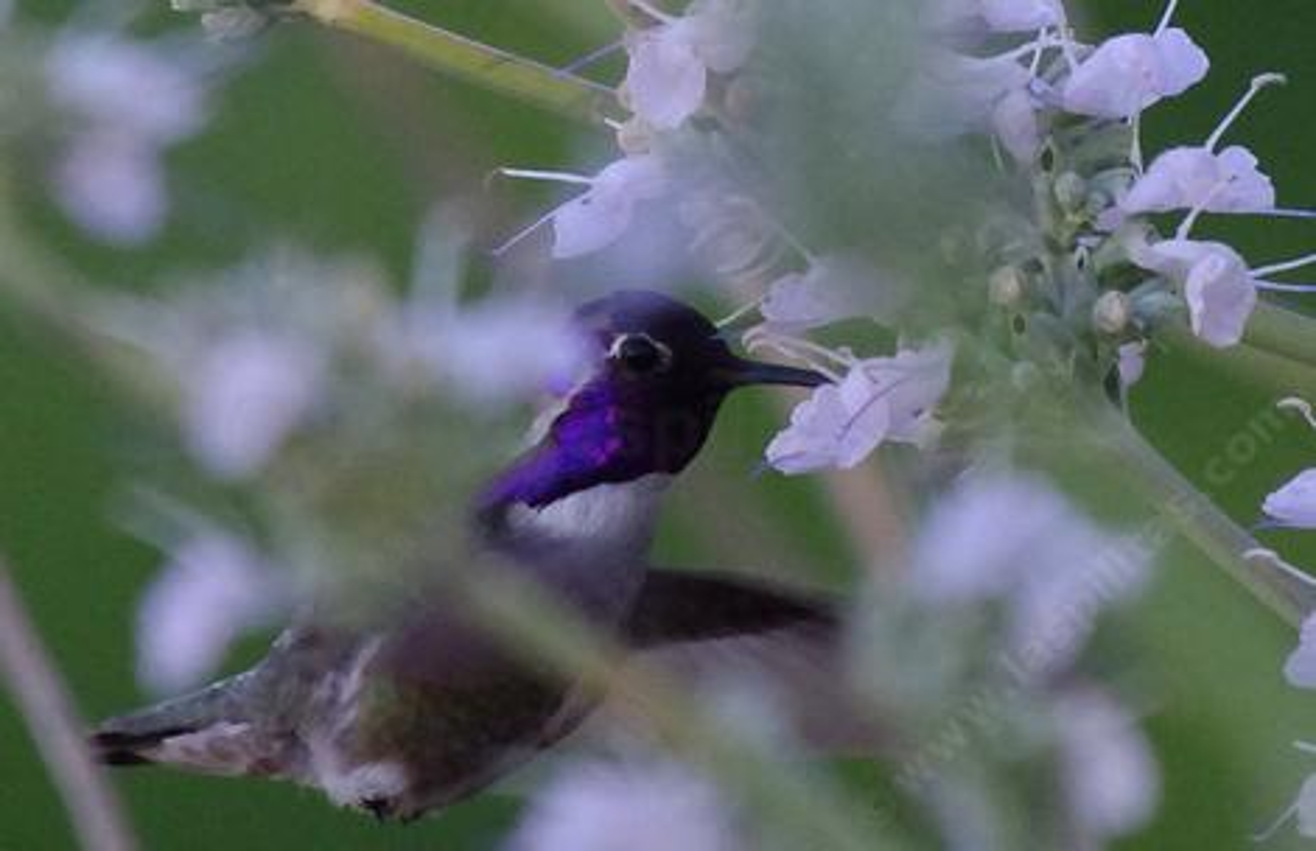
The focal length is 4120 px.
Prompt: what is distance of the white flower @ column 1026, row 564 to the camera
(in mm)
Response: About 307 mm.

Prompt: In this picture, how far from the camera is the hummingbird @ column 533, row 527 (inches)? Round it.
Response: Estimated at 16 in.

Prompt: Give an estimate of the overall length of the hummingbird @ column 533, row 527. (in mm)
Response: Roughly 85 mm at its longest.

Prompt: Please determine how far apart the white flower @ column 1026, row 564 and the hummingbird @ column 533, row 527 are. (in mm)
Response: Straight line: 112 mm.

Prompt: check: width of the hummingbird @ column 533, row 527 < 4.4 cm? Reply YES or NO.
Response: YES

